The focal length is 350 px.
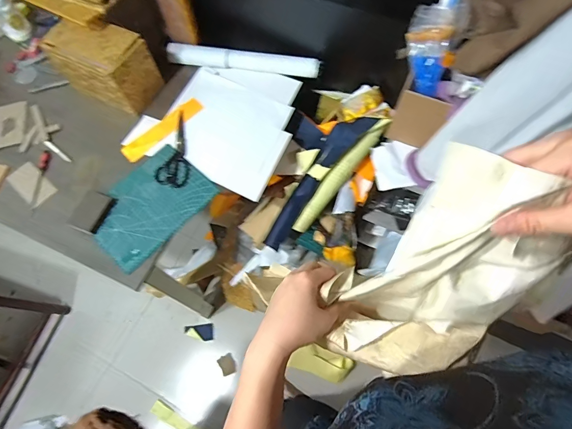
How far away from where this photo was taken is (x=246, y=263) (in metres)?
1.111

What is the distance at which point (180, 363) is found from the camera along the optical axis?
4.793 feet

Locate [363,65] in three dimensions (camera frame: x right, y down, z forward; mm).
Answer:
(224, -427, 1002)

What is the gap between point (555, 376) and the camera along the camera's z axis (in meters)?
0.266

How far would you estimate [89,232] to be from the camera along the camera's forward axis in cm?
82.8

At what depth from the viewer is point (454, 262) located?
32.7 centimetres

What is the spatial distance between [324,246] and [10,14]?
3.869 ft

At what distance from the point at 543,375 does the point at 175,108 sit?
0.955 meters

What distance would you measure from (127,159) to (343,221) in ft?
2.056

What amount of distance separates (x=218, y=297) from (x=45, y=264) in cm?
80.6

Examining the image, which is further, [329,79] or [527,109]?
[329,79]

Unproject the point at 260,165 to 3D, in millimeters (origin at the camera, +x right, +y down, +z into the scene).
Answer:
(-71, -132, 947)

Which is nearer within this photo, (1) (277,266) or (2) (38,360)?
(1) (277,266)

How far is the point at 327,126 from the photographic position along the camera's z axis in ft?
3.551

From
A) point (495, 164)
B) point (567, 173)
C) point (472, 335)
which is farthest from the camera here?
point (472, 335)

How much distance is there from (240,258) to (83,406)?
86.7 cm

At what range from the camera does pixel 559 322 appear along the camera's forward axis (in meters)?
0.945

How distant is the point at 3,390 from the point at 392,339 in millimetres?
1612

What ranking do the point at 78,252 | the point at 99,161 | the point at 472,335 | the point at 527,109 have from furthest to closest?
the point at 99,161 → the point at 78,252 → the point at 527,109 → the point at 472,335

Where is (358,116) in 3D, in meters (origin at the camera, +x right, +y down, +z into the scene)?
(0.210, -0.284, 1.009)

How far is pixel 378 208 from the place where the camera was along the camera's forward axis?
0.961 metres

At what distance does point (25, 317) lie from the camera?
1.431 meters
